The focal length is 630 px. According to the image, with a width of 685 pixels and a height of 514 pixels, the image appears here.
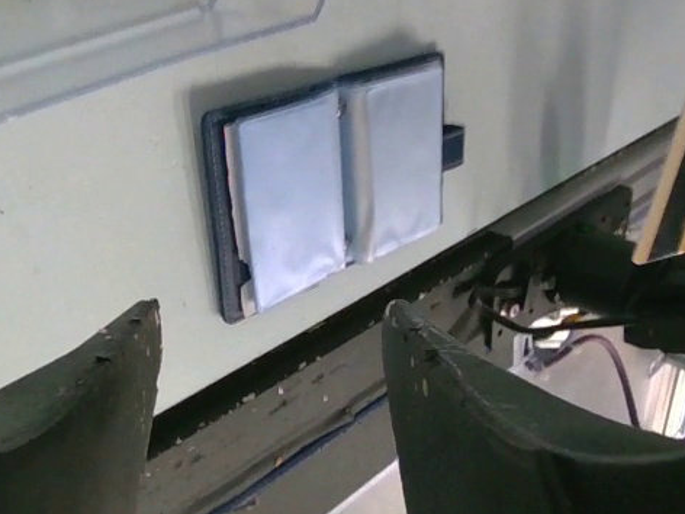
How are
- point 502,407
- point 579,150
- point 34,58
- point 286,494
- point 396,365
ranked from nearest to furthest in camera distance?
point 502,407
point 396,365
point 34,58
point 286,494
point 579,150

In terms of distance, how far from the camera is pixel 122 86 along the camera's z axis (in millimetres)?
227

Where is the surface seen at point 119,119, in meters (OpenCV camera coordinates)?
(-0.086, -0.053, 0.231)

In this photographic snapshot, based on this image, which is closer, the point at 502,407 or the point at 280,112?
the point at 502,407

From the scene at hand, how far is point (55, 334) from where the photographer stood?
23.9 cm

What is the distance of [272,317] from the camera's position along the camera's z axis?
0.321 metres

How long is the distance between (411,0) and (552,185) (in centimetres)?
21.8

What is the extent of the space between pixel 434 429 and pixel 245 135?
0.600ft

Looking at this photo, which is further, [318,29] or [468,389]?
[318,29]

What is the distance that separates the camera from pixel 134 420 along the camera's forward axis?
0.117 meters

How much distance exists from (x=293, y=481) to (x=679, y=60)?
497 mm

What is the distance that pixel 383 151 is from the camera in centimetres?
32.2

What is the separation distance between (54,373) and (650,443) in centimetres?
8.4

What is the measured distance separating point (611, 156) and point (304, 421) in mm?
353

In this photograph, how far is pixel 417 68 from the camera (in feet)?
1.063

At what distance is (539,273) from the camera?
0.485 meters

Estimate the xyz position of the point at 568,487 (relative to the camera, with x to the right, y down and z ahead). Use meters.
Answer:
(0.020, 0.020, 0.058)

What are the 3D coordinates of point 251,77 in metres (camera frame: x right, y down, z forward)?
(-0.040, -0.078, 0.268)

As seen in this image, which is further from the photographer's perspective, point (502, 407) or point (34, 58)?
point (34, 58)

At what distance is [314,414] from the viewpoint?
1.208 feet

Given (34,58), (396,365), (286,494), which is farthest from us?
(286,494)

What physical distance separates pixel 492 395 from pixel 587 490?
0.039 meters

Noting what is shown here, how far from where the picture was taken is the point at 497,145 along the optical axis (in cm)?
41.9
